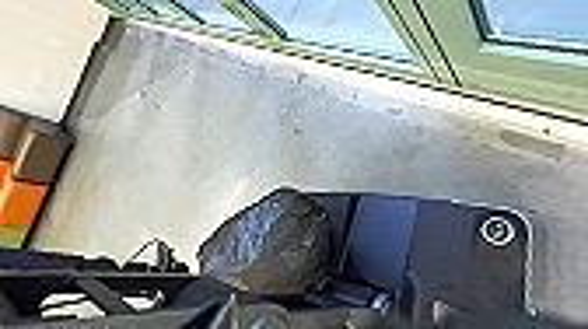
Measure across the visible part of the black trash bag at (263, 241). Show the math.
Real span ≈ 28.5 cm
Opposite edges: (208, 241), (327, 241)
Apparent span = 327 − 208 = 119 px
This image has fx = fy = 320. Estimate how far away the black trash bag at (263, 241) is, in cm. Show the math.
Distance from the camera = focal length × real span / apparent span = 320 × 28.5 / 119 = 76.6 cm
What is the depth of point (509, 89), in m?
0.829
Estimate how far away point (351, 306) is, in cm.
66.1
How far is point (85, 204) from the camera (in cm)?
274.0
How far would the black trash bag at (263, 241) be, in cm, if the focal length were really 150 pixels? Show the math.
Distance from the camera = focal length × real span / apparent span = 150 × 28.5 / 119 = 35.9 cm
